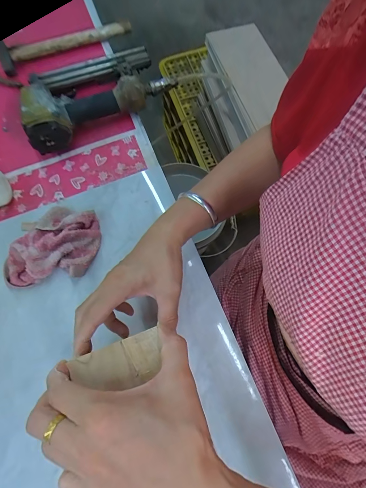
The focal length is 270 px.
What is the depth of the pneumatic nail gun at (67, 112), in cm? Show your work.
Opposite edges: (23, 128), (150, 58)
True size: about 24.3 cm
Size in pixels = sqrt((150 - 23)^2 + (128 - 58)^2) = 145 px
Depth = focal length * true size / size in pixels = 270 * 24.3 / 145 = 45.2 cm
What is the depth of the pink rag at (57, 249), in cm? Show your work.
Opposite edges: (9, 246), (100, 246)
True size: about 12.8 cm
Size in pixels = 100 - 9 = 91 px
Depth = focal length * true size / size in pixels = 270 * 12.8 / 91 = 38.0 cm
